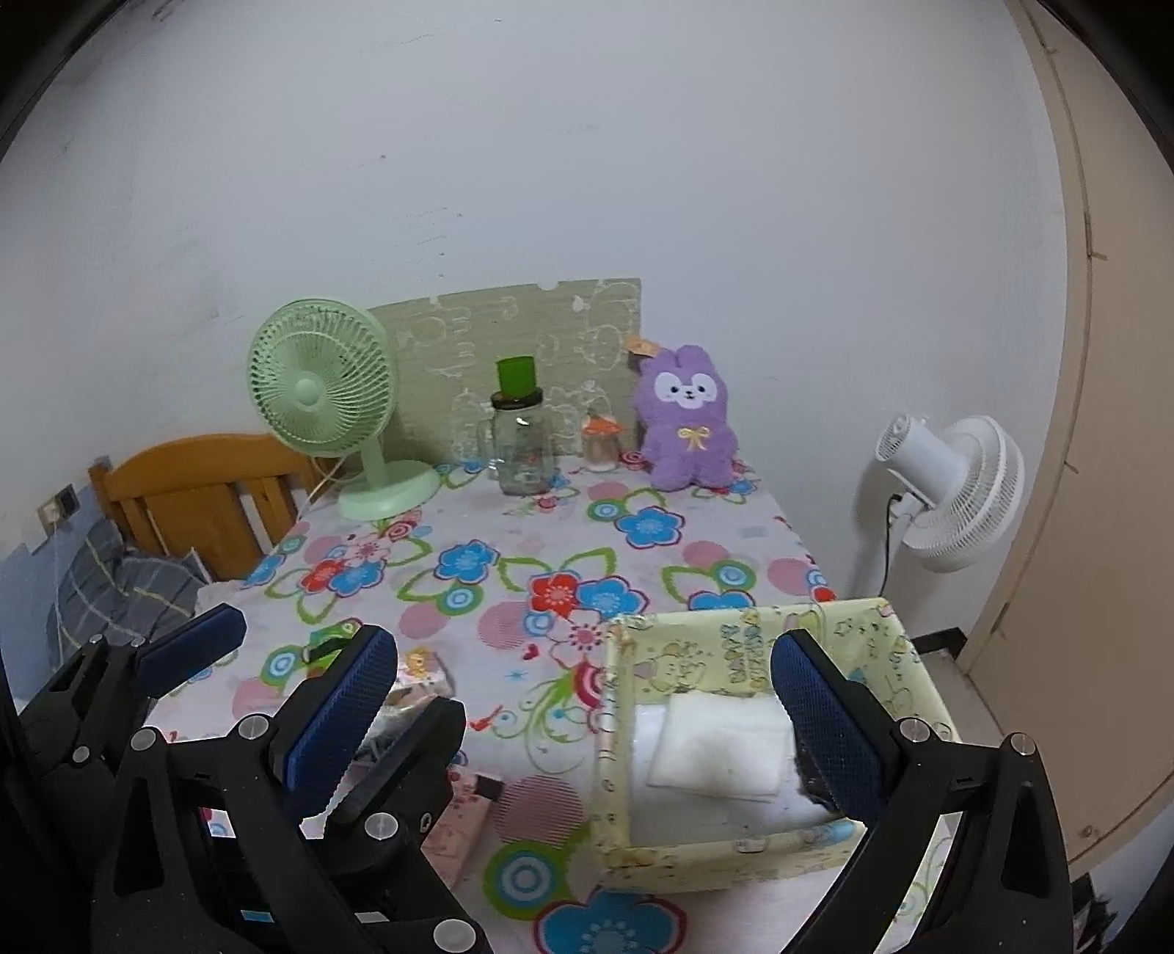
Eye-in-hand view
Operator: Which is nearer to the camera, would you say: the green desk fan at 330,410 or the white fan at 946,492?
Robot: The green desk fan, I think.
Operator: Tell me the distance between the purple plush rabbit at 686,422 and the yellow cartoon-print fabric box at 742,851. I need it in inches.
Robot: approx 20.7 inches
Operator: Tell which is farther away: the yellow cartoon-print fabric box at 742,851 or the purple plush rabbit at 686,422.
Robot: The purple plush rabbit is farther.
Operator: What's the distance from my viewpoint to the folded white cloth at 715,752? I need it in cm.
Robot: Roughly 24.2 centimetres from the viewpoint.
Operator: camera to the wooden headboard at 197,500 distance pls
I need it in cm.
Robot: About 74.7 centimetres.
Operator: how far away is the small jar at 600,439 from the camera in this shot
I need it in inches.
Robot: Maybe 25.4 inches.
